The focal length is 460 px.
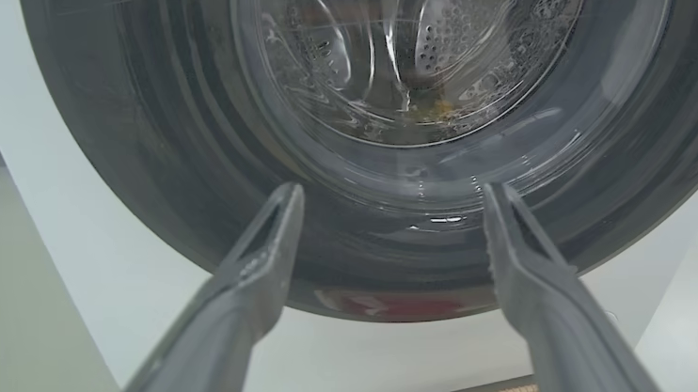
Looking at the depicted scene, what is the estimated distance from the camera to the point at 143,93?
27.8cm

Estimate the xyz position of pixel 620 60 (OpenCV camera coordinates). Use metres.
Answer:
(0.206, -0.103, 0.327)

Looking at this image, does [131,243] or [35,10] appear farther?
[131,243]

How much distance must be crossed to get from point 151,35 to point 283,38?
81 millimetres

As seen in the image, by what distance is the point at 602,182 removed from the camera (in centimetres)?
35.6

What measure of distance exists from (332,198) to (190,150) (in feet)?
0.34

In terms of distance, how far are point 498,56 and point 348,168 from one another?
14.5 centimetres

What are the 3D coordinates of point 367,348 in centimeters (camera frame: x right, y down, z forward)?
(2.0, 15.5, 47.0)

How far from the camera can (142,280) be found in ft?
1.26

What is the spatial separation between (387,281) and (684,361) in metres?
0.55

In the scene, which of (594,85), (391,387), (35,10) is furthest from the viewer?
(391,387)

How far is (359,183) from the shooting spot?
1.161 feet

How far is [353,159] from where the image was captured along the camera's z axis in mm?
355

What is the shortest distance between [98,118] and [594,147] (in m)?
0.35

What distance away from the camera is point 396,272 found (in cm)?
36.4

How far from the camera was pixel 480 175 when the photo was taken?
36.7cm

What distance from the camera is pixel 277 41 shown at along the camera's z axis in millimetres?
303

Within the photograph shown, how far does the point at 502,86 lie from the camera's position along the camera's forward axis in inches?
14.09

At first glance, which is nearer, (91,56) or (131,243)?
(91,56)

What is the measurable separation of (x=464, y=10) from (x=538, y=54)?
73 millimetres

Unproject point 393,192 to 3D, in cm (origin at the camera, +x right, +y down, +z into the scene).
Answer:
(3.6, -0.3, 35.9)

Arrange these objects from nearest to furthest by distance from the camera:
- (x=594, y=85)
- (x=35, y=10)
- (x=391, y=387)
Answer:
(x=35, y=10) < (x=594, y=85) < (x=391, y=387)

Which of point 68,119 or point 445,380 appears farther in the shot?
point 445,380
